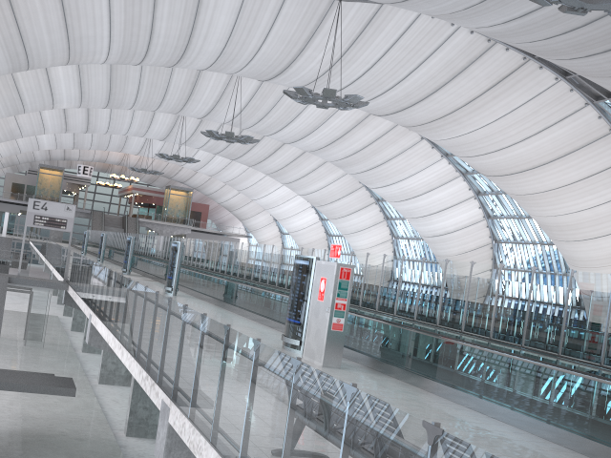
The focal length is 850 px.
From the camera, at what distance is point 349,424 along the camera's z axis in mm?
4682

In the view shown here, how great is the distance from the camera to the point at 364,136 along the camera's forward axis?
210ft

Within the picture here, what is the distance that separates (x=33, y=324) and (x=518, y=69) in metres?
29.4

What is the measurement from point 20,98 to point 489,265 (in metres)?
49.2

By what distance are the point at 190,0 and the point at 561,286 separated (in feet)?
99.0

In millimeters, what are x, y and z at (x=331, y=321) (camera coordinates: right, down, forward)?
(449, 1590, 14587)

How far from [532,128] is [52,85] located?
31.6 m

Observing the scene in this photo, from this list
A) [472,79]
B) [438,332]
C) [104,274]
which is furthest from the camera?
[472,79]

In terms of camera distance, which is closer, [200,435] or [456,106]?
[200,435]

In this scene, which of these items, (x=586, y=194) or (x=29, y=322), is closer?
(x=29, y=322)

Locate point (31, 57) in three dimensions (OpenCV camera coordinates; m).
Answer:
(-13.65, -8.55, 41.92)

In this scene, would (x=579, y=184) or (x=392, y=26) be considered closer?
(x=392, y=26)

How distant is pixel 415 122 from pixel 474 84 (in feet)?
19.8

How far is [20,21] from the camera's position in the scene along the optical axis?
38.5m

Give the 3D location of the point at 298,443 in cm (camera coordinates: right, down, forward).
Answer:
(-5, 137, 539)

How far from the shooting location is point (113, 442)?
27384 mm

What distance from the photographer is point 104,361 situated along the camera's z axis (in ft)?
126

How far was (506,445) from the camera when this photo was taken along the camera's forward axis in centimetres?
963

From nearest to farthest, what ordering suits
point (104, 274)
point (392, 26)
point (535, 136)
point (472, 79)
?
point (104, 274), point (392, 26), point (472, 79), point (535, 136)

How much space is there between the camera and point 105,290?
16.8m

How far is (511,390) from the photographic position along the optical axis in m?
11.4

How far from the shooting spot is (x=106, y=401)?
3460cm

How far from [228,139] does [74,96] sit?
39.5 ft
